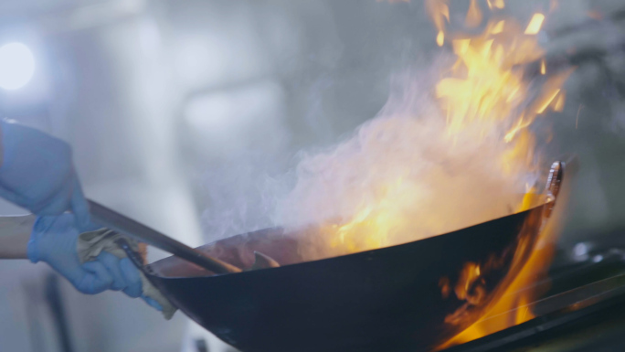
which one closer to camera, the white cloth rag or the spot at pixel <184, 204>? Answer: The white cloth rag
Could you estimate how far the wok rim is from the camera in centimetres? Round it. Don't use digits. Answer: Fifty-five centimetres
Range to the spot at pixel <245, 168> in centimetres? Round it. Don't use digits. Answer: Ninety-five centimetres
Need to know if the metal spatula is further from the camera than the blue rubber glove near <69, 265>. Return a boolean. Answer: False
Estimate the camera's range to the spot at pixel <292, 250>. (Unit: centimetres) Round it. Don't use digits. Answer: Seventy-six centimetres
